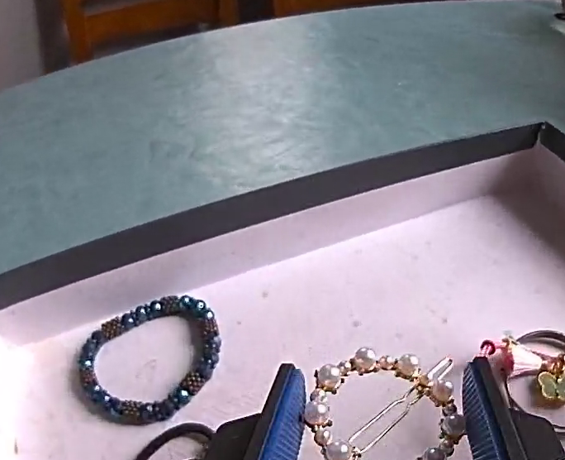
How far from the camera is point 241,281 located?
0.23 metres

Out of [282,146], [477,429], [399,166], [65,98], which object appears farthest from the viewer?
[65,98]

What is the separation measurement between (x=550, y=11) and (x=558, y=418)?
0.57 m

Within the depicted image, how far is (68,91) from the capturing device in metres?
0.42

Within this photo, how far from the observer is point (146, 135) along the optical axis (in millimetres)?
344

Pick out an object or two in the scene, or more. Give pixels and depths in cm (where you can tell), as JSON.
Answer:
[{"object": "pink cord bracelet", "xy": [561, 385]}, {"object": "blue bead bracelet", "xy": [149, 357]}, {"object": "box", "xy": [255, 211], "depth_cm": 21.8}, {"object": "black hair tie", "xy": [156, 447]}, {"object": "round pearl hair clip", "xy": [383, 422]}]

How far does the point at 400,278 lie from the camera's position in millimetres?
222

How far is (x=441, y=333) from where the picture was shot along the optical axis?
196 millimetres

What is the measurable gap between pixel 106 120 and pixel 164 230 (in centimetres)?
20.3

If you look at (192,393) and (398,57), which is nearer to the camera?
(192,393)

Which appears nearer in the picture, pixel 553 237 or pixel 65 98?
pixel 553 237

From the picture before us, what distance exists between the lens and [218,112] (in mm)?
360

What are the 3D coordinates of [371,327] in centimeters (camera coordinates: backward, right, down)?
(-20.3, 3.6, 4.0)

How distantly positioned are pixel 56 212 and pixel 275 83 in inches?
7.63

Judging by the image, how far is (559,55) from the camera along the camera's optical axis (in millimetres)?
423

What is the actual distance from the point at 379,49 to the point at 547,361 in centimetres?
33.9

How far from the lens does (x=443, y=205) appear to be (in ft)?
0.83

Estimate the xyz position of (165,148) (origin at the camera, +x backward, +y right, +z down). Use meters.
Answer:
(-0.329, -0.078, -0.053)
